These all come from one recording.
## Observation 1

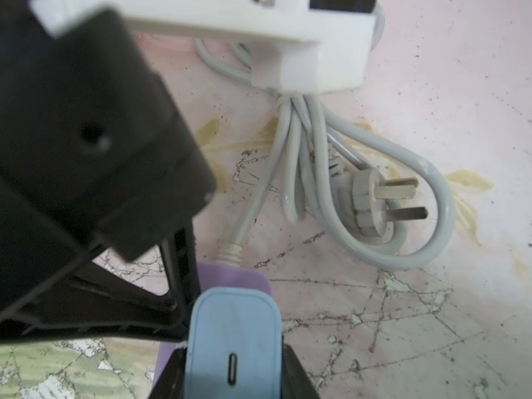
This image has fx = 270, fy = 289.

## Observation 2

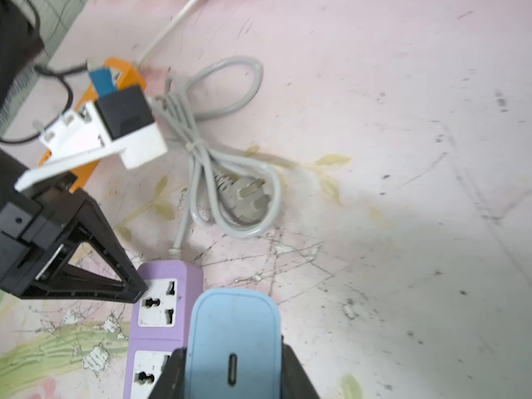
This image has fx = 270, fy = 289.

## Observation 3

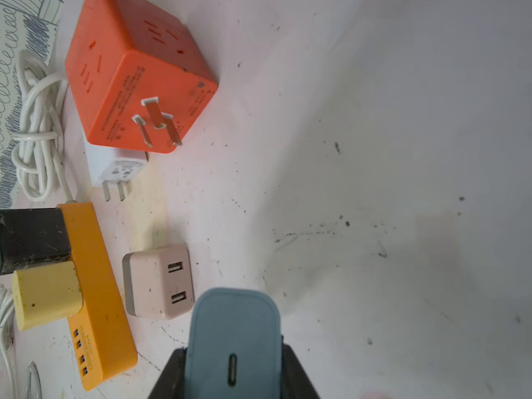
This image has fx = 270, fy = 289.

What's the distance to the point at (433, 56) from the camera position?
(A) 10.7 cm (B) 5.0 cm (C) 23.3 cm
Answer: (A) 10.7 cm
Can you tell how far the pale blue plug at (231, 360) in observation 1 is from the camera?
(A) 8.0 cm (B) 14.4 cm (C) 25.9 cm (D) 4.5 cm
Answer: (A) 8.0 cm
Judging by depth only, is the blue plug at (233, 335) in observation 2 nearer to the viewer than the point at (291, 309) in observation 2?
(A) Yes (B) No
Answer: (A) Yes
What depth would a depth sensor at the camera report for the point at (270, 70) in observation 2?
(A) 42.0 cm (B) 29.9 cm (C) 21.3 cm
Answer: (B) 29.9 cm
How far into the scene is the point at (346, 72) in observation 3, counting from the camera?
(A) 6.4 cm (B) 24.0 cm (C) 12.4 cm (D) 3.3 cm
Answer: (C) 12.4 cm
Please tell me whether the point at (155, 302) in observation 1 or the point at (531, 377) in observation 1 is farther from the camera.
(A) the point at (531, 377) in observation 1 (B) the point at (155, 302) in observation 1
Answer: (A) the point at (531, 377) in observation 1
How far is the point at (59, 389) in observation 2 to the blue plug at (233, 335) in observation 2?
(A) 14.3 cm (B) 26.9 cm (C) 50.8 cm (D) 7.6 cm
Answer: (B) 26.9 cm
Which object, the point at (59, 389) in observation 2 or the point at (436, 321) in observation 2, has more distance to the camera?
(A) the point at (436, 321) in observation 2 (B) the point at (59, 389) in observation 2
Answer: (B) the point at (59, 389) in observation 2
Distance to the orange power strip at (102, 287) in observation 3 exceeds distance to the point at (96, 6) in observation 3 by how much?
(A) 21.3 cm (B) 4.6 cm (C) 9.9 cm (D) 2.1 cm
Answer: (C) 9.9 cm
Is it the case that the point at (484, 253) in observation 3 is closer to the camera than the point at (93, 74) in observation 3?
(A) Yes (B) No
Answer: (A) Yes
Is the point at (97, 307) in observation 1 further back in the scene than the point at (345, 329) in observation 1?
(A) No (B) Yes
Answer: (A) No
